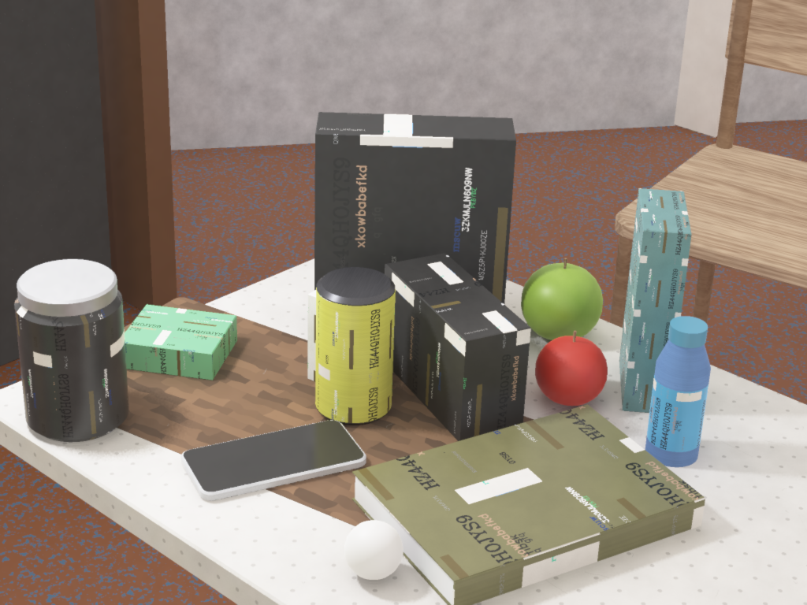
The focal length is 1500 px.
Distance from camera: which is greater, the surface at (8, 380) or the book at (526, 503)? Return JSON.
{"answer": "surface at (8, 380)"}
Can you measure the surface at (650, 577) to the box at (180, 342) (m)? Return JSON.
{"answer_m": 0.48}
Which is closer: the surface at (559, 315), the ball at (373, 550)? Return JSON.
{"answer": "ball at (373, 550)"}
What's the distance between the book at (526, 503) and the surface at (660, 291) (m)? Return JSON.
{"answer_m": 0.24}
